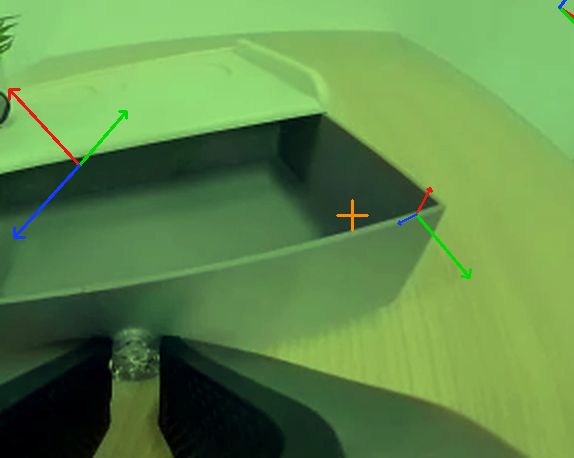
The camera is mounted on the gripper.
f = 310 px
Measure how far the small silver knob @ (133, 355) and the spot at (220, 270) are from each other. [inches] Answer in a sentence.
Measured in 3D, the distance from the small silver knob @ (133, 355) to the spot at (220, 270) is 1.6 in.

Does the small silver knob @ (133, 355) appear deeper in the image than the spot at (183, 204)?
no

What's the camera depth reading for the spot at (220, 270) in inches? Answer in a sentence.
The estimated depth of the spot at (220, 270) from the camera is 4.0 in.

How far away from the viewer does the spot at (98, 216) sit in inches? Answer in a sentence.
Judging by eye, the spot at (98, 216) is 5.9 in from the camera.

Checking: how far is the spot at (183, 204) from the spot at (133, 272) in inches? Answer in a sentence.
Measured point to point, the spot at (183, 204) and the spot at (133, 272) are 2.0 in apart.

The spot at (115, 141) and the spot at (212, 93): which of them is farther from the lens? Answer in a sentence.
Between the spot at (115, 141) and the spot at (212, 93), the greater distance from the camera belongs to the spot at (212, 93).

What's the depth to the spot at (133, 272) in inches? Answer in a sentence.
The spot at (133, 272) lies at roughly 5.3 in from the camera.

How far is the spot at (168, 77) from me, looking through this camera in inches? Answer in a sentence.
The z-distance from the camera to the spot at (168, 77) is 7.0 in.

